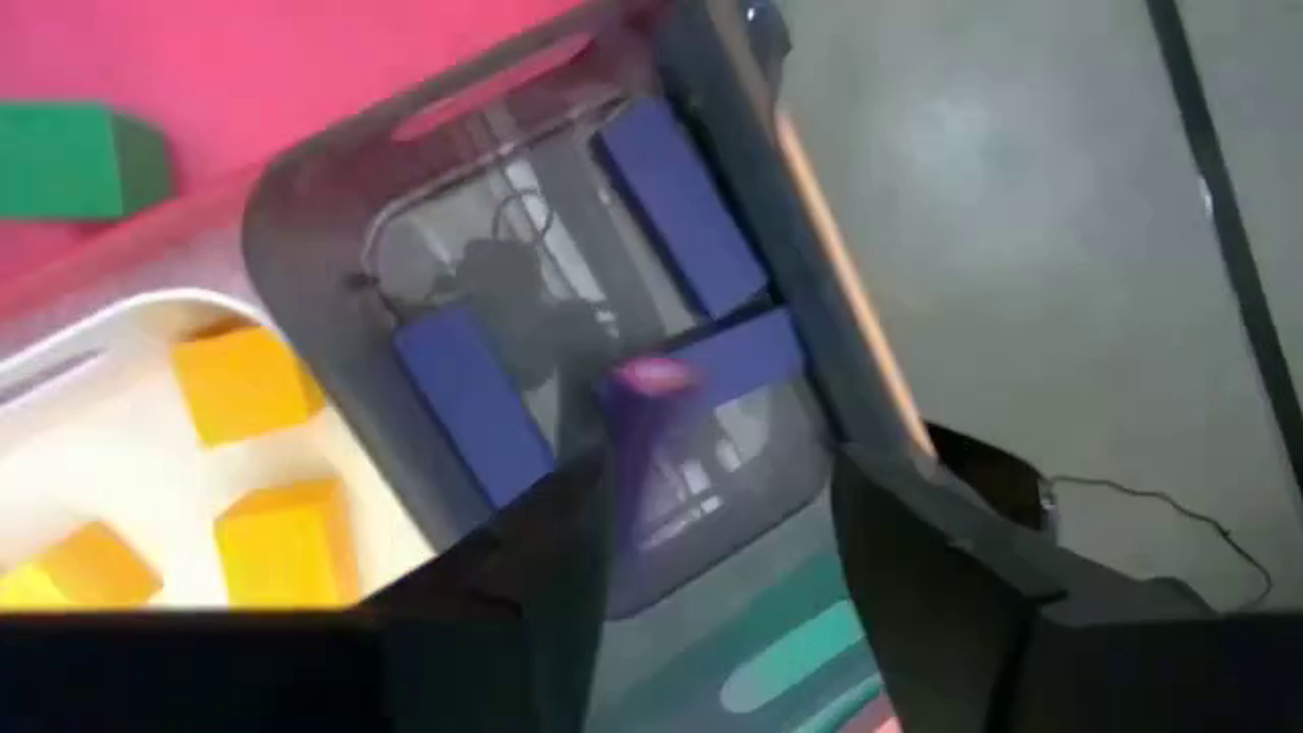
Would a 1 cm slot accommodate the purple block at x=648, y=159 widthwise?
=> no
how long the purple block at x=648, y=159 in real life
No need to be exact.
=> Around 8 cm long.
